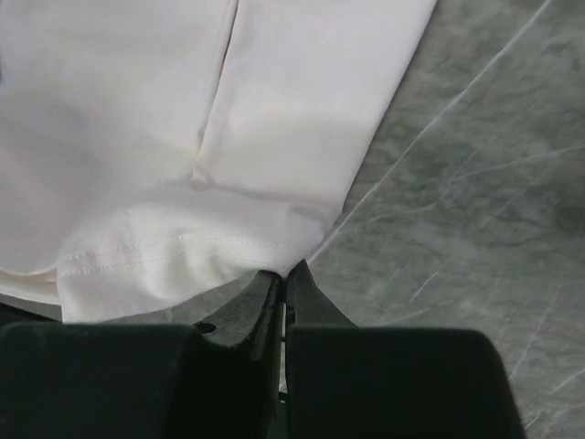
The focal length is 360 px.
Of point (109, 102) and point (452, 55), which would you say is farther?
point (109, 102)

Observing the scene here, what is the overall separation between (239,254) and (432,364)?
11.5 centimetres

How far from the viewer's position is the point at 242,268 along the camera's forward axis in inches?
5.54

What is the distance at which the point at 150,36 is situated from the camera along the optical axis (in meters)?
0.223

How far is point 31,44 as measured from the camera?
0.231 meters

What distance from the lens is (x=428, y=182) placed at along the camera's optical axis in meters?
0.237

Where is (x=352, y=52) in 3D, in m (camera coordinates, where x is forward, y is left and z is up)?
(0.215, -0.032, 0.099)

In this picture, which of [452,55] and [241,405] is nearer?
[241,405]

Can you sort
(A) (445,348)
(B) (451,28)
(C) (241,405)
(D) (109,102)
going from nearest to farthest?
1. (A) (445,348)
2. (C) (241,405)
3. (B) (451,28)
4. (D) (109,102)

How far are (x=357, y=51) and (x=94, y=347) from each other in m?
0.220

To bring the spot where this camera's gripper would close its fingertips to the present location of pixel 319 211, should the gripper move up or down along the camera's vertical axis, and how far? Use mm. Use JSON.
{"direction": "up", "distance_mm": 23}

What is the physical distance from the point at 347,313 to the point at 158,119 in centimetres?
19.4

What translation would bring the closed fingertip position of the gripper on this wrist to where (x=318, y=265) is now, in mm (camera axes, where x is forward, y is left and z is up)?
(114, -19, -17)

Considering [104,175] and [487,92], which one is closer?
[487,92]

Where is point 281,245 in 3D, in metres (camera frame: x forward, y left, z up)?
(0.137, 0.007, -0.011)

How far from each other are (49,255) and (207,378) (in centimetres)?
30.1

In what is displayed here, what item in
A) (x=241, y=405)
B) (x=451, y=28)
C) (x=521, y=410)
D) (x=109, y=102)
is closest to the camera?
(x=241, y=405)

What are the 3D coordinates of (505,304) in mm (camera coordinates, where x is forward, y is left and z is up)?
(260, -150, -63)

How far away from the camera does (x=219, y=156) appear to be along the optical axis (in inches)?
9.60

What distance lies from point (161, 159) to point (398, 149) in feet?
0.528

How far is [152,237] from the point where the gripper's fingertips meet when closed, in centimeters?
6.0

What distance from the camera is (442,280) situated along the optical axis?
25.8 cm

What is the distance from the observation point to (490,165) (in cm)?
22.9

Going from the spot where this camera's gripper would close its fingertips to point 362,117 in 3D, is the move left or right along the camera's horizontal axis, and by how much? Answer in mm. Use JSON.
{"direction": "right", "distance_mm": 45}

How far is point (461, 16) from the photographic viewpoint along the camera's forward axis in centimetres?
20.4

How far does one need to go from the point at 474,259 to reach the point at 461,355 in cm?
24.4

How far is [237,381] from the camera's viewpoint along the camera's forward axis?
0.052 m
